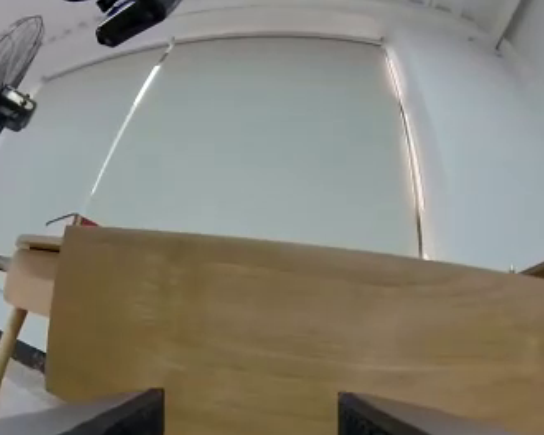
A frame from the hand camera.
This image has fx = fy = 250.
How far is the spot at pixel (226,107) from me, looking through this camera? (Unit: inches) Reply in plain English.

The distance between the lens and the spot at pixel (226,107) is 58.7 inches.

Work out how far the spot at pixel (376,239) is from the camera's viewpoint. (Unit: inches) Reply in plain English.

The spot at pixel (376,239) appears at a camera distance of 42.2 inches.

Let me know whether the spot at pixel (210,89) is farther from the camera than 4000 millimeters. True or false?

False.

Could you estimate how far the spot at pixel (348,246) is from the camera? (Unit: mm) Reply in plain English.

The z-distance from the camera to the spot at pixel (348,246) is 1061 millimeters.

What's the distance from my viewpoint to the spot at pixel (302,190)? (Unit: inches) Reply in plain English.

Looking through the camera, the spot at pixel (302,190) is about 46.9 inches away.

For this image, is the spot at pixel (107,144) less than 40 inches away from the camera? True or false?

False.

